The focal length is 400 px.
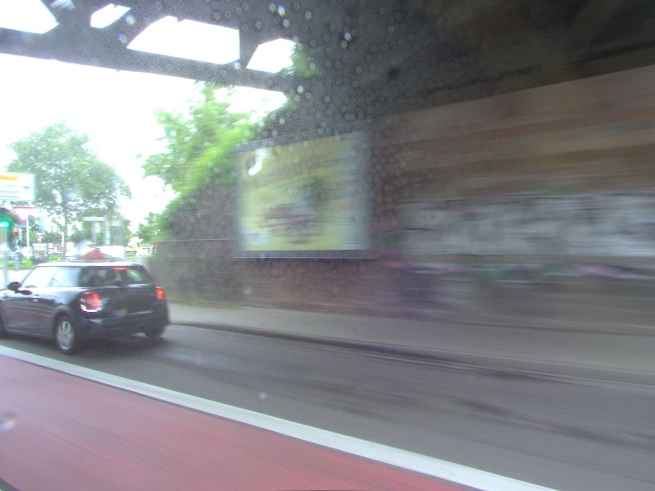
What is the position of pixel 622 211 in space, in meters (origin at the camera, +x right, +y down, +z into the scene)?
(4.75, -0.52, 6.56)

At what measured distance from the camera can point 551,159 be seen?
707 centimetres

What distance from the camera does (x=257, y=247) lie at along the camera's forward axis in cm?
1014

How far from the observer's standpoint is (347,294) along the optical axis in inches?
355

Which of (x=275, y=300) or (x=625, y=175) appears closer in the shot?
(x=625, y=175)

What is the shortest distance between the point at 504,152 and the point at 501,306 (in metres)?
2.71

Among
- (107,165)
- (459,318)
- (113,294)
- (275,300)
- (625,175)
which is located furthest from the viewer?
(107,165)

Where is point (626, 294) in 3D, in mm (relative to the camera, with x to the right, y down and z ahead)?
(4757, 759, 6464)

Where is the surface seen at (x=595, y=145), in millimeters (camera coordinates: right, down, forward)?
(4425, -1585, 6722)

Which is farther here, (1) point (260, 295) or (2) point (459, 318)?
(1) point (260, 295)

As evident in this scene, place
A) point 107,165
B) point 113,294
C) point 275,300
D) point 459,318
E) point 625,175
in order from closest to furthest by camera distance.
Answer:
point 113,294 < point 625,175 < point 459,318 < point 275,300 < point 107,165

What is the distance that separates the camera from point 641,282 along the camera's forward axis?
20.8 ft

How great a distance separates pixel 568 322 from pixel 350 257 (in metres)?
4.15

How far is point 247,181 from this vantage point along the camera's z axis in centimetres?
1027

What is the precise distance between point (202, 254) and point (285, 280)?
3094 mm

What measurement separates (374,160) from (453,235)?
229 cm

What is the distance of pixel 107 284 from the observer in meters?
6.12

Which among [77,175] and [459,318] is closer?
[459,318]

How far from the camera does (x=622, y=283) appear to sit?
649 centimetres

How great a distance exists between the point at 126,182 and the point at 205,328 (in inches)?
1532

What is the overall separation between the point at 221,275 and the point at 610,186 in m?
8.91

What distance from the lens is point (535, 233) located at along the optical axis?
23.6ft

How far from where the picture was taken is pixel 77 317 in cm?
623
